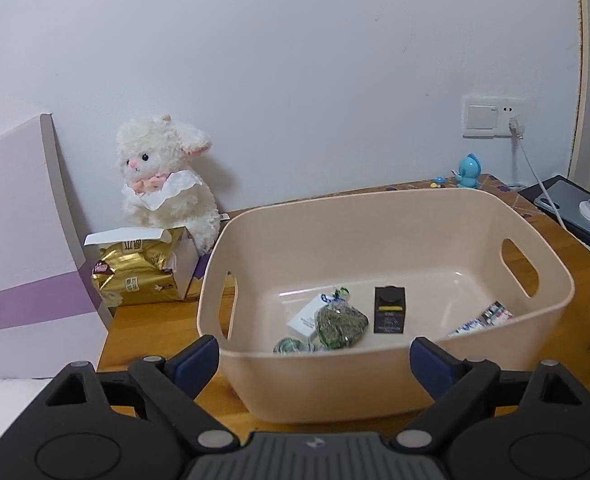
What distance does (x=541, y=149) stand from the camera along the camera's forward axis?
2.192 feet

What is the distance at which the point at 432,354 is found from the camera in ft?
0.38

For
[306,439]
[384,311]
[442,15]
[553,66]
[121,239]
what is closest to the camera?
[306,439]

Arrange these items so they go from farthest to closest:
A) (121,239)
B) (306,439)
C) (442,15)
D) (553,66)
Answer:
(553,66)
(442,15)
(121,239)
(306,439)

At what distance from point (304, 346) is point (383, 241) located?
0.15 m

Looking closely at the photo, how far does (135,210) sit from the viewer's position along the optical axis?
48.5 centimetres

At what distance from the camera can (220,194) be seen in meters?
0.63

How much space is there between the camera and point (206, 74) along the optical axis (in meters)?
0.51

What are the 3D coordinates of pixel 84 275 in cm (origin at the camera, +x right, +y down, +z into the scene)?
(-40.9, 6.1, 56.4)

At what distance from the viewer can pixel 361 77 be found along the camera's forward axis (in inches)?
21.76

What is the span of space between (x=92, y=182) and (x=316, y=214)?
474 millimetres

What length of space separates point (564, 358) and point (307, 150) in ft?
1.73

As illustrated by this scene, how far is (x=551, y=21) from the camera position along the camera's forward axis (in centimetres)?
48.9

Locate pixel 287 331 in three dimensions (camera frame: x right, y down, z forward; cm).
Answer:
(-0.8, 10.1, 36.8)

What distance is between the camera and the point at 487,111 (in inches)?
23.76

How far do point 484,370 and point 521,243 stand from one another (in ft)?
0.88

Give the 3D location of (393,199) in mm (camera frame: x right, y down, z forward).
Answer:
(109, -45, 365)

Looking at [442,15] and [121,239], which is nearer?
[121,239]

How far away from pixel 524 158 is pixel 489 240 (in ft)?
1.68

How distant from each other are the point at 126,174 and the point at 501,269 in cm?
53.2

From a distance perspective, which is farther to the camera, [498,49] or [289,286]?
[498,49]

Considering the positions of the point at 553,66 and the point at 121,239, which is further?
the point at 553,66

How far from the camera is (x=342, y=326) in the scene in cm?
32.1
